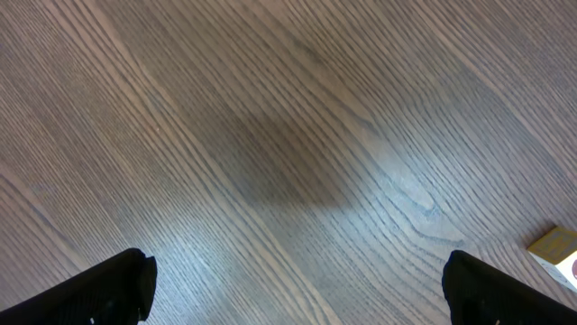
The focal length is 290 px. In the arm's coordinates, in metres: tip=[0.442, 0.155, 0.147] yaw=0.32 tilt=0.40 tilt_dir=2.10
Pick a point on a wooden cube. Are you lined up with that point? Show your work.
Wooden cube: pixel (554, 249)
Going straight down, the gripper lands at: (304, 193)
Offset right in the image ~ 0.183 m
Offset up in the image ~ -0.033 m
Image right, in the arm's axes = (cos(yaw), sin(yaw)) = (cos(0.32), sin(0.32)) = (0.949, 0.315)
Image up, in the arm's axes = (-sin(yaw), cos(yaw)) = (-0.315, 0.949)
Move = offset right * image right + offset up * image up = 0.183 * (0.949, 0.315) + (-0.033) * (-0.315, 0.949) = (0.184, 0.026) m
New position = tip + move = (0.442, 0.155) + (0.184, 0.026) = (0.626, 0.181) m
Distance to move = sqrt(0.184**2 + 0.026**2) = 0.186 m
Lined up (within 0.02 m)? 0.186 >= 0.02, so no
